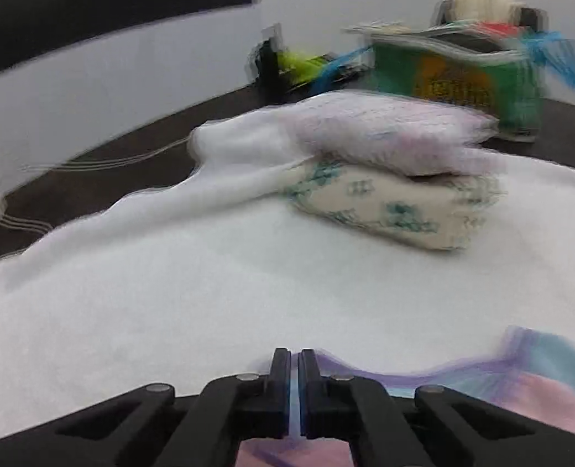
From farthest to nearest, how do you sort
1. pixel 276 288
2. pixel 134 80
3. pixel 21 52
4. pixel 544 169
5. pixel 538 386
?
pixel 134 80 > pixel 21 52 > pixel 544 169 > pixel 276 288 > pixel 538 386

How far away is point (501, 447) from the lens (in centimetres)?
5.8

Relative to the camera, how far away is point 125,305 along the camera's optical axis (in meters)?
0.30

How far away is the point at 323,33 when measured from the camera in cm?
257.1

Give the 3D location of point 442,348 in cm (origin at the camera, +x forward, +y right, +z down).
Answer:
(23.2, 9.5, 6.9)

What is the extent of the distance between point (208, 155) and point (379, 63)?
0.34 metres

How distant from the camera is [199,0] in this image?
6.797 ft

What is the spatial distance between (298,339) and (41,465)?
21.1 cm

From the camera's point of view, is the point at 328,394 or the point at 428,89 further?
the point at 428,89

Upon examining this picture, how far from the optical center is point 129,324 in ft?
0.92

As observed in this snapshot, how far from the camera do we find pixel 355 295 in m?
0.28

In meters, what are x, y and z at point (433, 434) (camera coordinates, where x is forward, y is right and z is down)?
(0.072, 0.029, 0.040)

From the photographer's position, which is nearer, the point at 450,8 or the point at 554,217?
the point at 554,217

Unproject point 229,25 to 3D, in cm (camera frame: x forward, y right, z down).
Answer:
(227.0, -35.5, -127.0)

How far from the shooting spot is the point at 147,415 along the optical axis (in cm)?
7.3

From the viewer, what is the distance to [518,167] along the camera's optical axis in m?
0.41

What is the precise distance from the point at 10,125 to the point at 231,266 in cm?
180.7

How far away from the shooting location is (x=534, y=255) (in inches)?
11.55

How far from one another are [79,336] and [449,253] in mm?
291

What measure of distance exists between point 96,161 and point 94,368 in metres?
0.45

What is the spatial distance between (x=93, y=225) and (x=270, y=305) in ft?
0.74

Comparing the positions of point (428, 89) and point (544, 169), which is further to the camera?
point (428, 89)

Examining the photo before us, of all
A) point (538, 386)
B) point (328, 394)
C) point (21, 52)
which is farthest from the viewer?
point (21, 52)
